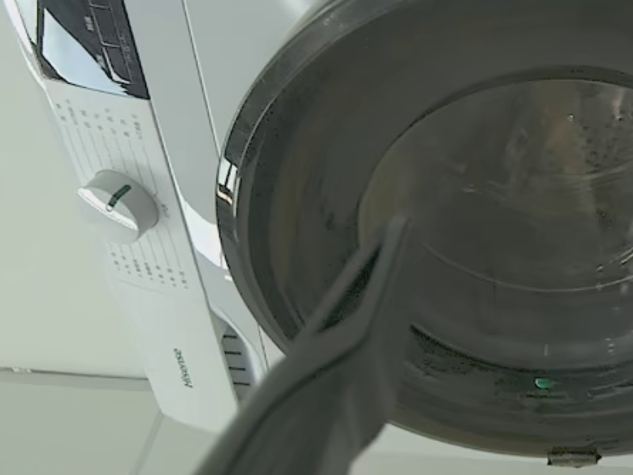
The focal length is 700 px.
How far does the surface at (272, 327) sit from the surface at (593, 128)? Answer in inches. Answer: 11.3 inches
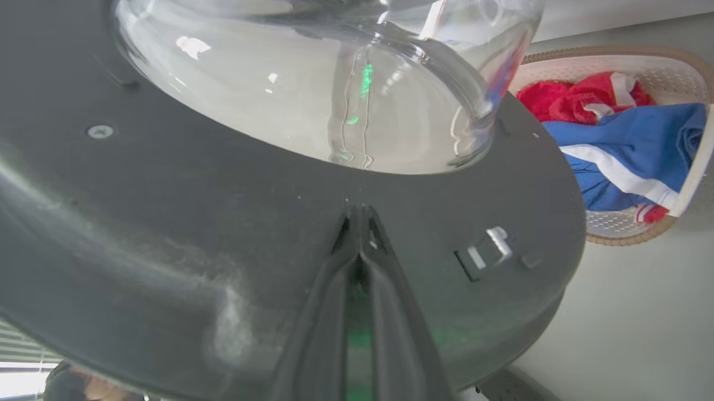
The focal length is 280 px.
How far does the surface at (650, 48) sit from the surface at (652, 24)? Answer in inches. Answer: 5.5 inches
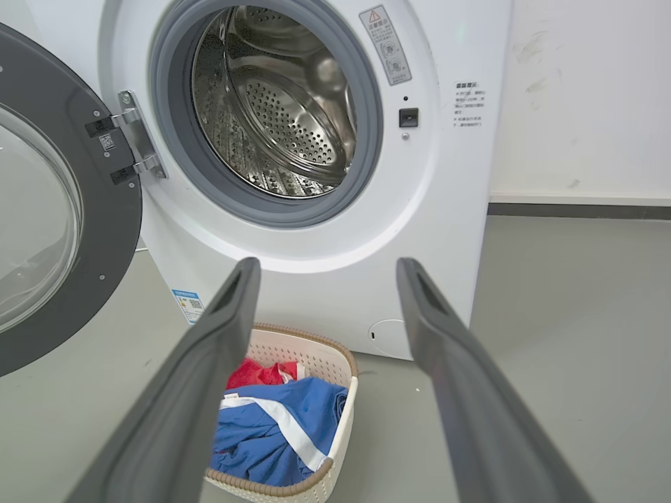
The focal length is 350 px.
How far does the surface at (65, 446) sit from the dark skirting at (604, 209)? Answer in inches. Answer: 55.2 inches
